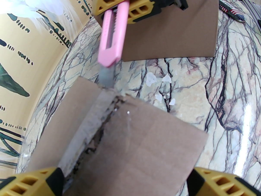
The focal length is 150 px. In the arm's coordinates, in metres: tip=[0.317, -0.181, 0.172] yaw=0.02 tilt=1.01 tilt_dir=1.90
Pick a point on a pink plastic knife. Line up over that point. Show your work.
Pink plastic knife: at (112, 43)
Spot straight below the gripper: (118, 173)
Error right in the image ≈ 0.004 m
Error up in the image ≈ 0.104 m
Image right, in the arm's axes = (cos(yaw), sin(yaw)) = (cos(0.02), sin(0.02)) = (1.000, 0.020)
Image up, in the arm's axes = (-sin(yaw), cos(yaw)) = (-0.020, 1.000)
Move = error right * image right + error up * image up = 0.004 * (1.000, 0.020) + 0.104 * (-0.020, 1.000) = (0.002, 0.104) m
Goal = tip + move = (0.317, -0.181) + (0.002, 0.104) = (0.319, -0.077) m
Length of the move = sqrt(0.002^2 + 0.104^2) = 0.104 m
Lined up before the move (within 0.02 m)? 0.104 >= 0.02, so no
